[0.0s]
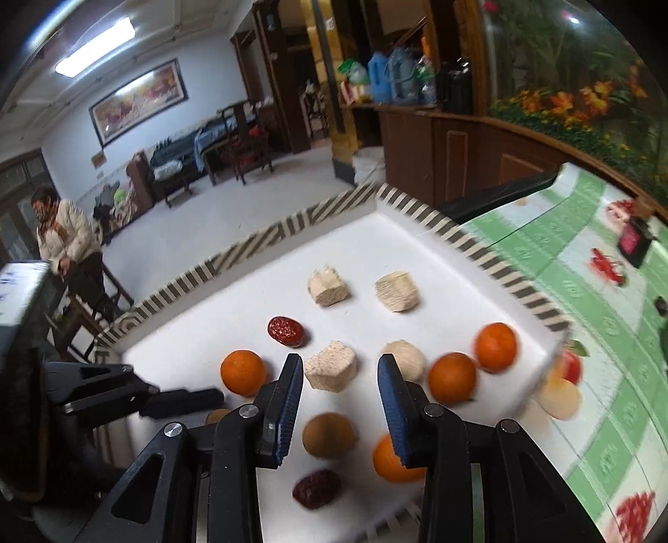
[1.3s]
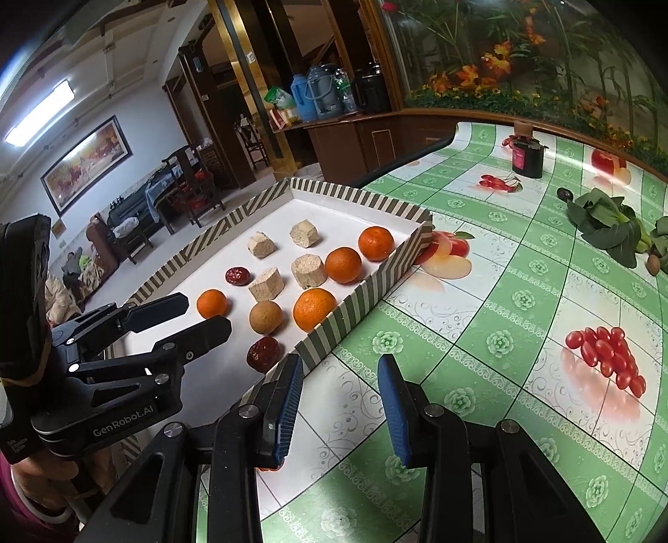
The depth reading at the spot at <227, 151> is 113.6 inches.
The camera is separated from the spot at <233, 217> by 11.9 inches.
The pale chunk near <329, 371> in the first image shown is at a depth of 5.6 inches.
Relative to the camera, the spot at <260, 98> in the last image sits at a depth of 59.8 inches.
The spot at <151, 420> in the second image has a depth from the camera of 3.2 inches.
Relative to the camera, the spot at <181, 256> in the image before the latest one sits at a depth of 71.7 inches.
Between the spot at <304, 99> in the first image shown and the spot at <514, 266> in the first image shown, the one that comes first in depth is the spot at <514, 266> in the first image shown.
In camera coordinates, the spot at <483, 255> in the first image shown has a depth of 6.7 inches.
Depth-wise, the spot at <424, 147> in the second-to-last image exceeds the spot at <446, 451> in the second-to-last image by 41.6 inches.
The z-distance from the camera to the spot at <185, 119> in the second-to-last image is 113.2 inches.
